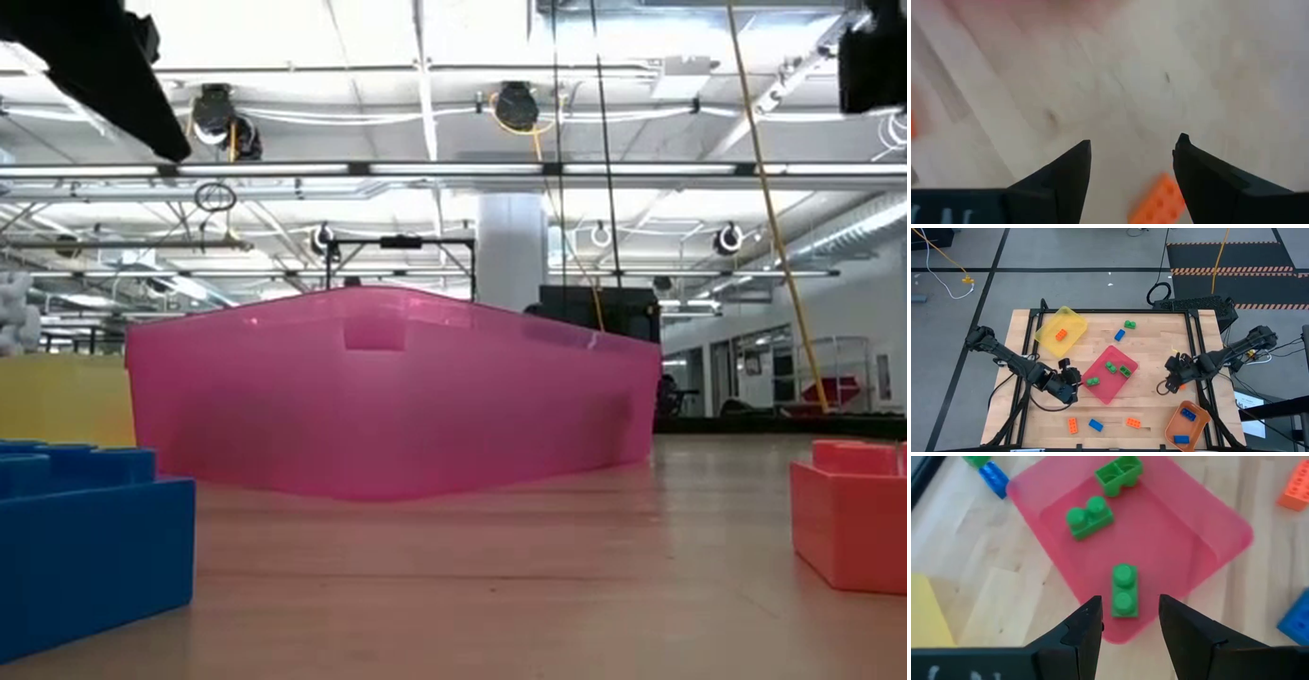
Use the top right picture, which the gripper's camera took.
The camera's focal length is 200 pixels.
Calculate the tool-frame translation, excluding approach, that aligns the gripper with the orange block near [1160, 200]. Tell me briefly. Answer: 0.038 metres right and 0.094 metres down, then it's aligned.
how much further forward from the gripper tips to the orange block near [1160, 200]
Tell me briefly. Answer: The orange block near [1160, 200]: 0.058 metres.
